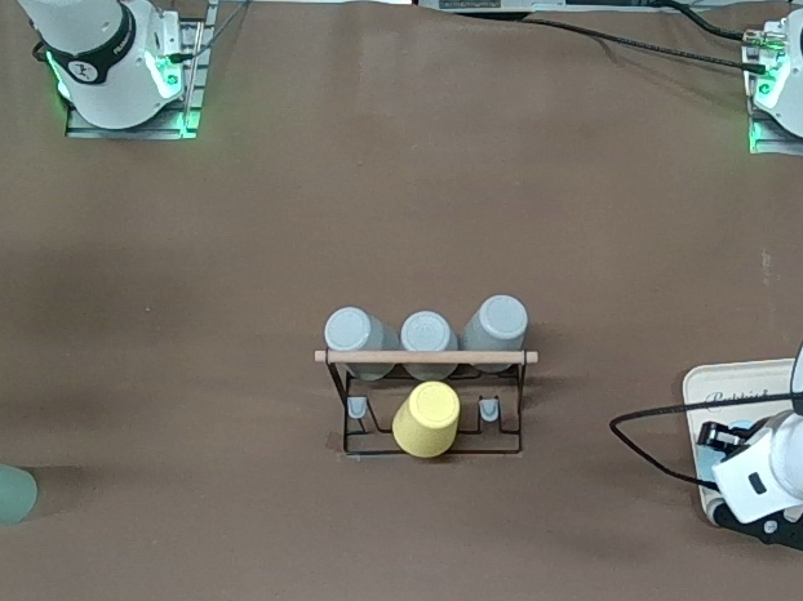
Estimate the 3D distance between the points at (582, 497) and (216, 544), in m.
0.47
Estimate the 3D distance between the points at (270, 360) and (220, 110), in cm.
42.7
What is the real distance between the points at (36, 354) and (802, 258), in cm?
107.7
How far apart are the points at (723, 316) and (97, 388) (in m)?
0.86
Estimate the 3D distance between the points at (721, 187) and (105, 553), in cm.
99.1
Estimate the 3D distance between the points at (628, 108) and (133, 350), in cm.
80.9
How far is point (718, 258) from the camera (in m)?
1.20
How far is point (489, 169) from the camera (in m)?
1.23
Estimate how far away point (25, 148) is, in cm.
126.6
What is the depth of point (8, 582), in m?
1.05
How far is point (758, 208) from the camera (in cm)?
121.9
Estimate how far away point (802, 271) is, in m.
1.19
